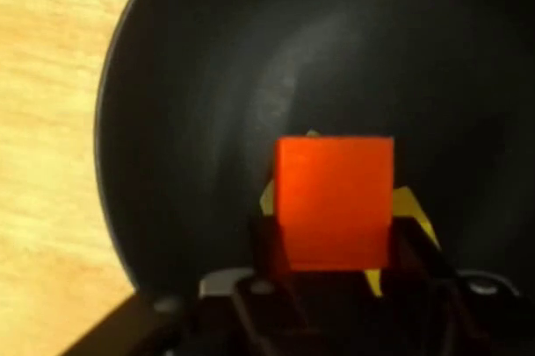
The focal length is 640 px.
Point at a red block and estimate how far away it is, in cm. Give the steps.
Location: (335, 171)
Endpoints: (333, 137), (333, 270)
Apparent size = 270 - 137 = 133 px
True size ≈ 3.4 cm
Depth = focal length × true size / apparent size = 640 × 3.4 / 133 = 16.4 cm
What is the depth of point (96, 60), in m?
0.244
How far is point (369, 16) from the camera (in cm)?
22.3
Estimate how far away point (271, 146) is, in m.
0.239
